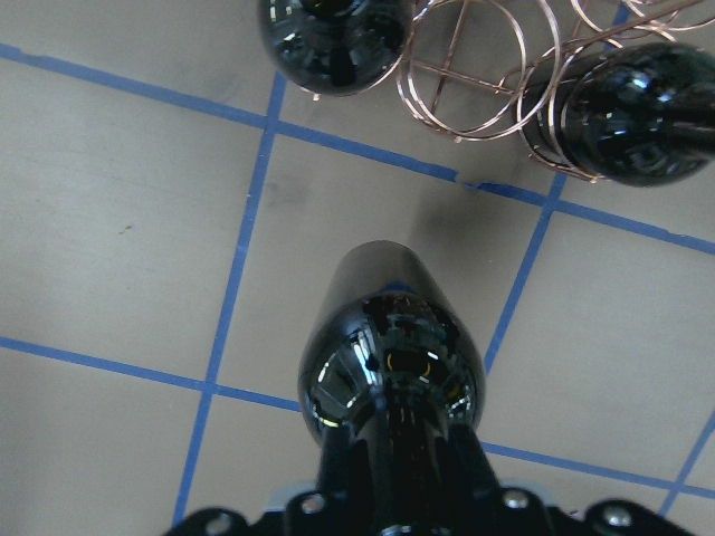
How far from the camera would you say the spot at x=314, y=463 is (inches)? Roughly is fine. 19in
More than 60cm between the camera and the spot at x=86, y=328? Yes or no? no
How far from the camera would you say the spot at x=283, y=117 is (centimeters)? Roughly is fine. 40cm
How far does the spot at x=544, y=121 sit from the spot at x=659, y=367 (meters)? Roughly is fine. 0.30m
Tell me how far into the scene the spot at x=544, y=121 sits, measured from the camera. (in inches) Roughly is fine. 12in
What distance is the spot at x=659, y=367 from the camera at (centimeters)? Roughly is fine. 48cm
